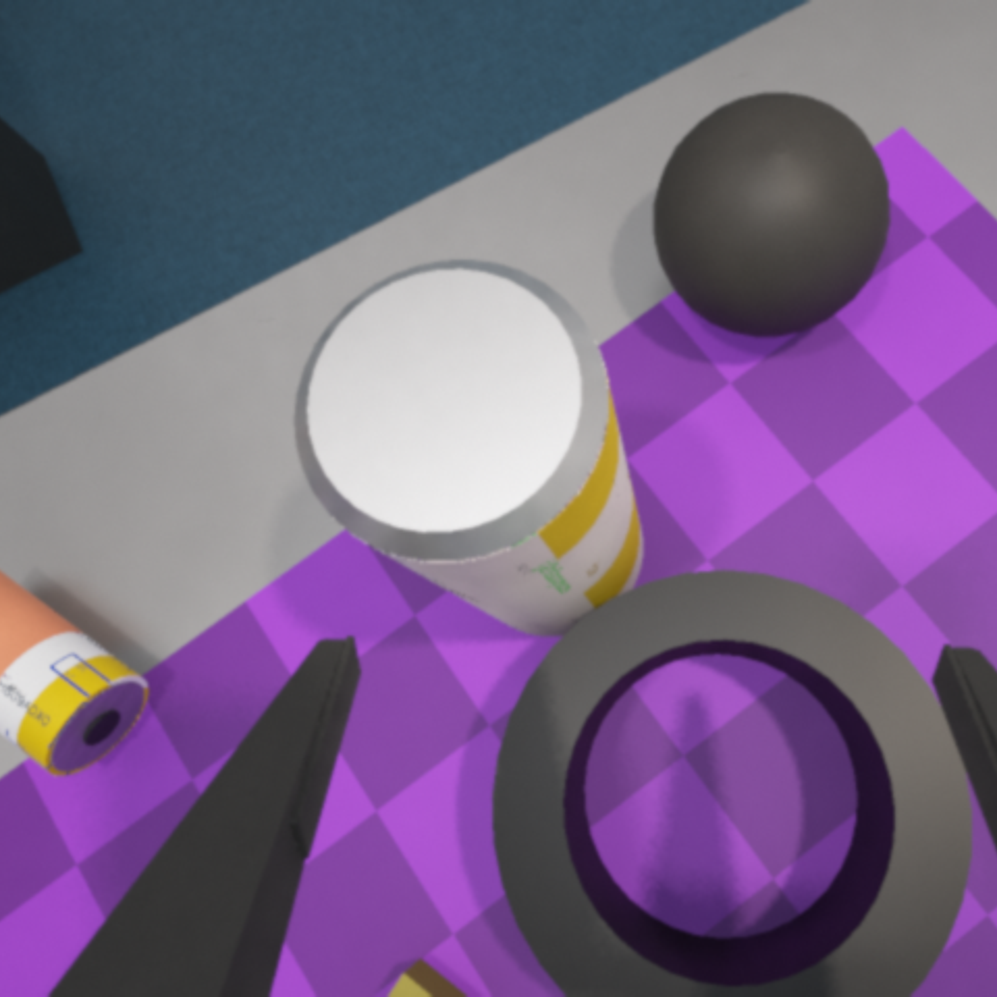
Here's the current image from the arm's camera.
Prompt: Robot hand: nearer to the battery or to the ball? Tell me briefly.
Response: My pick is the ball.

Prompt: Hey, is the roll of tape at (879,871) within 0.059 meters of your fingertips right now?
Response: No

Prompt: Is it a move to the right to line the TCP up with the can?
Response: No

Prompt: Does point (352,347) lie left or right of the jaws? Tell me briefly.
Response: Left!

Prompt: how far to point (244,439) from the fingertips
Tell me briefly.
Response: It measures 0.198 meters.

